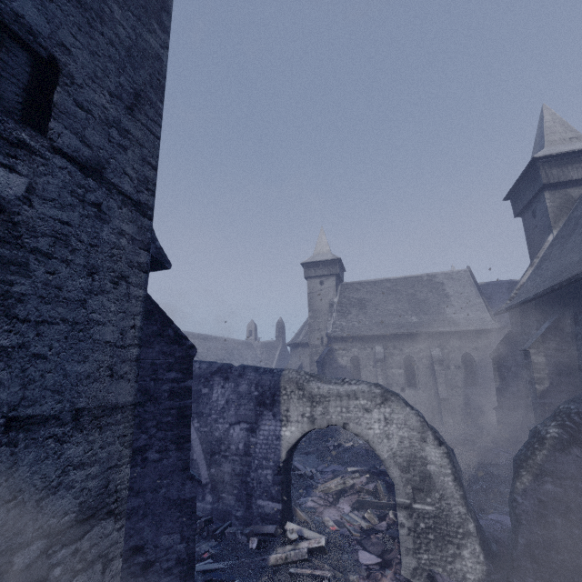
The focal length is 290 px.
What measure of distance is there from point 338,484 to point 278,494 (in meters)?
3.84

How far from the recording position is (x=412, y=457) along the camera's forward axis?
6617 millimetres

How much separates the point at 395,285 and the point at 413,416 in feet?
78.4

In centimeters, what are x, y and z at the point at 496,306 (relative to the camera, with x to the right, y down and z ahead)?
(1729, 126, 2442)

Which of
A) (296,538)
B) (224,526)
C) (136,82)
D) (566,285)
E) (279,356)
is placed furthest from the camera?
(279,356)

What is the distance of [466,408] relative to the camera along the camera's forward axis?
22000 millimetres

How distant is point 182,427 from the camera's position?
6309mm

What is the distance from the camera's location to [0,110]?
2.36 metres

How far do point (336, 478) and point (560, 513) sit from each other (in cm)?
767

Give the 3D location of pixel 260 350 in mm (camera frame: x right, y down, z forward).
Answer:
(-5290, 10343, 50531)

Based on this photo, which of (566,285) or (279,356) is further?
(279,356)

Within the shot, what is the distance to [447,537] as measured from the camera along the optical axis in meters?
6.04

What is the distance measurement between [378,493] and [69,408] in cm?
1010

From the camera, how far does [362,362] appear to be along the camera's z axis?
82.6 feet

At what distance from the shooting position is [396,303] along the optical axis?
27250 mm

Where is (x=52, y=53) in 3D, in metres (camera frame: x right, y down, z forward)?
(-2.30, -2.29, 2.80)

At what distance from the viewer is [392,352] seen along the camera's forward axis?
24.6 m

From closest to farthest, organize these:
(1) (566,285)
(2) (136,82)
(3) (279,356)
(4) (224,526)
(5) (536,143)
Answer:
(2) (136,82), (4) (224,526), (1) (566,285), (5) (536,143), (3) (279,356)

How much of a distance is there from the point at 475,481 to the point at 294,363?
25.1 m

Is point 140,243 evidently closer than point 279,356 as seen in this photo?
Yes

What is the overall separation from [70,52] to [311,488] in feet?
41.8

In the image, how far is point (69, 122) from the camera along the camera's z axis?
290cm

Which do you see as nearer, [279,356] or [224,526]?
[224,526]
